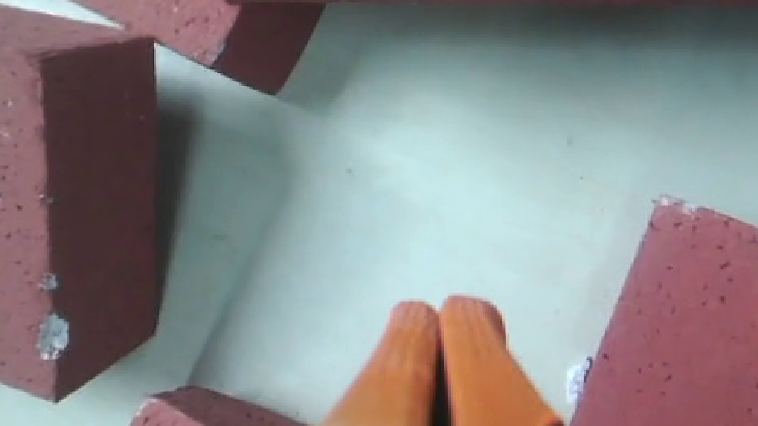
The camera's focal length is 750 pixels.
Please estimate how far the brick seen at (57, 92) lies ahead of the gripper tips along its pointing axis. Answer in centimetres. 12
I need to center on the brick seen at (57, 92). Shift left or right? left
